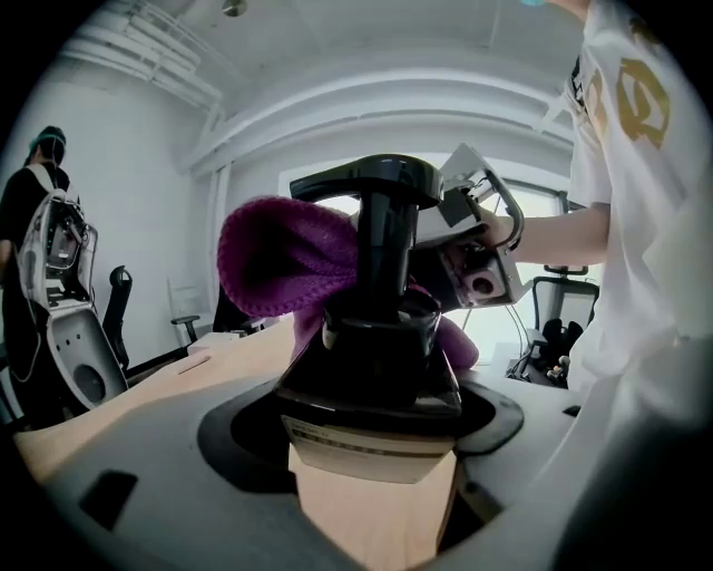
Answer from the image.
- How much more depth does the spot at pixel <398, 131> have than the spot at pixel <248, 345>? I need it in meters.
- 0.502 m
- How much more depth does the spot at pixel <215, 244> have than the spot at pixel <250, 147>? I need it in meters.
- 0.303 m
- Depth reading at the spot at pixel <312, 153>? I need it in meters.
- 1.176 m
- depth from camera for the spot at pixel <223, 218>
I need it in meters.
- 1.341 m
- Where along the depth axis is the spot at pixel <306, 172>, counting from the camera? I need it in meters.
- 1.301 m
